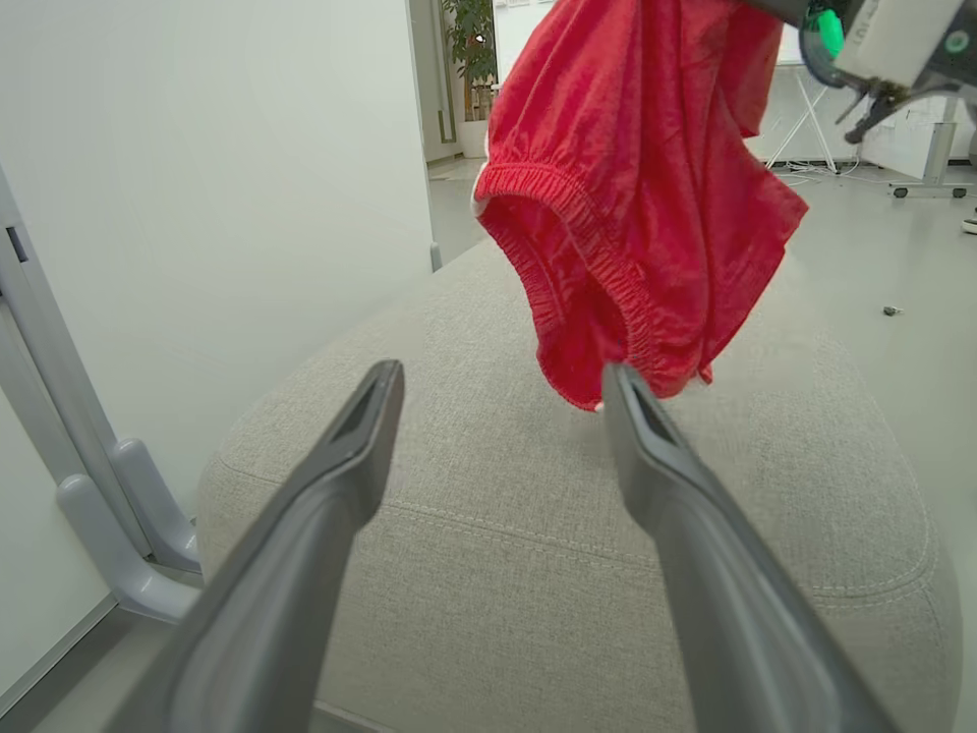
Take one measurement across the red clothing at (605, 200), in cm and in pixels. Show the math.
Real size ≈ 14.1 cm
Endpoints: (479, 218), (774, 176)
Size in pixels = √((774 − 479)² + (218 − 176)²) = 298 px
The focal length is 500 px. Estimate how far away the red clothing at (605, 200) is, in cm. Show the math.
Distance = focal length × real size / size in pixels = 500 × 14.1 / 298 = 23.7 cm
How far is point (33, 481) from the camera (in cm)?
49.8
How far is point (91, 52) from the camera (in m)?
0.516
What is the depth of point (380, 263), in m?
1.121
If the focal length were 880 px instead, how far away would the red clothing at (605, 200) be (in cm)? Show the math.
Distance = focal length × real size / size in pixels = 880 × 14.1 / 298 = 41.6 cm
